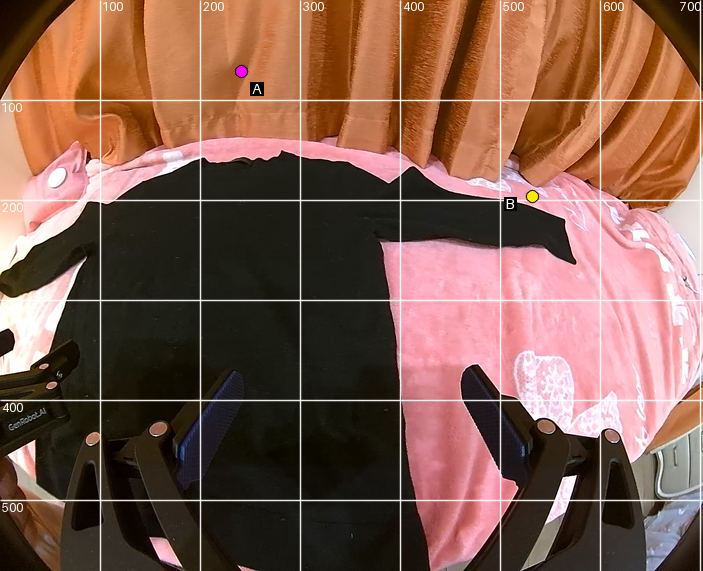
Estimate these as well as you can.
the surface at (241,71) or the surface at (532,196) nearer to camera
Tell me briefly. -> Looks like the surface at (241,71).
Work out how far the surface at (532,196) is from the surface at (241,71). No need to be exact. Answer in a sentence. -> It's about 23 inches.
